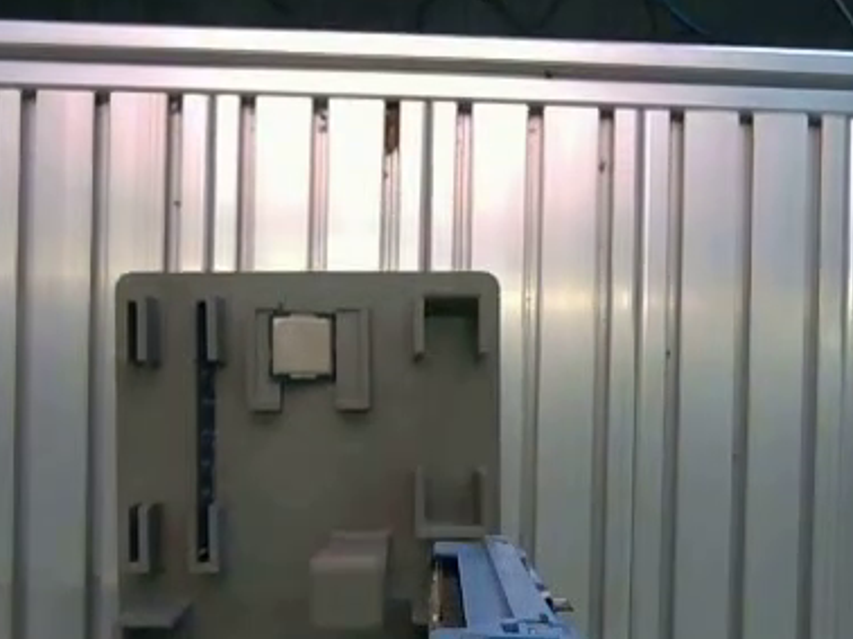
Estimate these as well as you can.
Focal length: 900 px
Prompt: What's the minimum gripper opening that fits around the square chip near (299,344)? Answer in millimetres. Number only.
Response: 32

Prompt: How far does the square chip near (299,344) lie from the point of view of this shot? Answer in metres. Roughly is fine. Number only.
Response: 0.48

